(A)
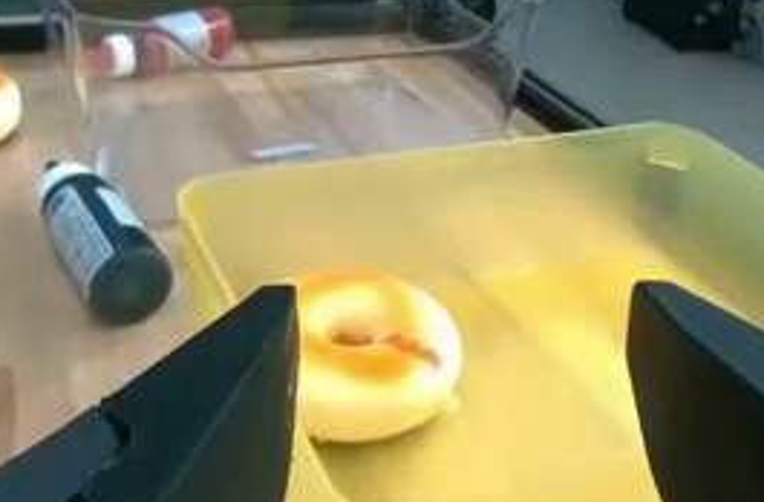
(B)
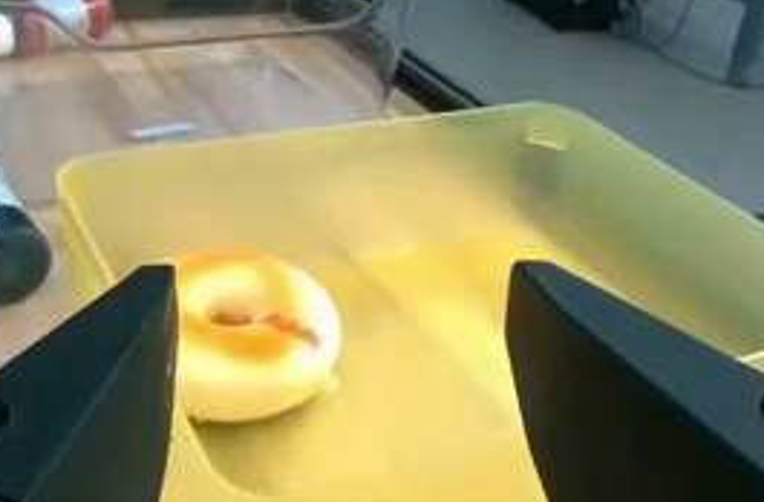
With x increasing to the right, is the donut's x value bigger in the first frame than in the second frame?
yes

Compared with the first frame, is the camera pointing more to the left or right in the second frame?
right

